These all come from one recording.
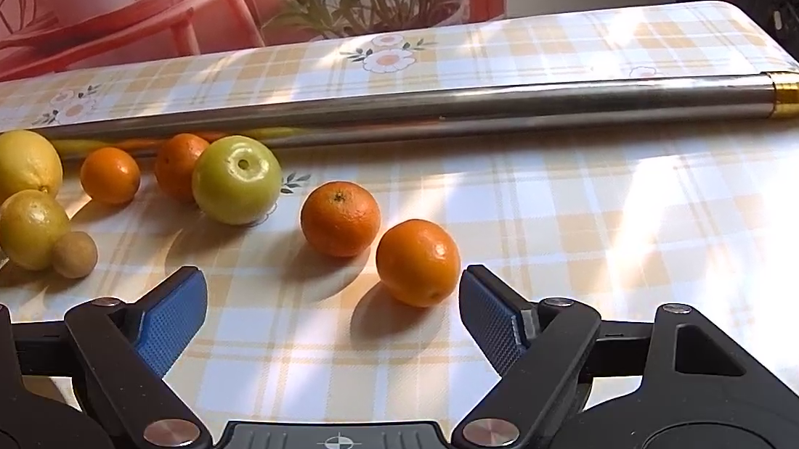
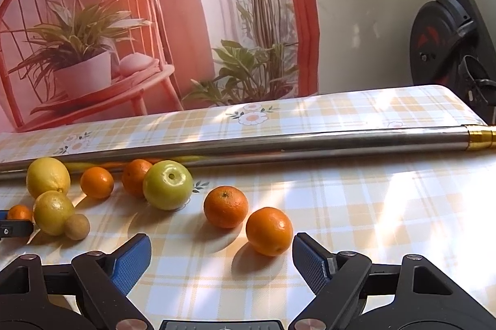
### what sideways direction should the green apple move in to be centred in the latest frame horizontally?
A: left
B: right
B

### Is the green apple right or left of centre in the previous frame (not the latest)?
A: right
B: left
B

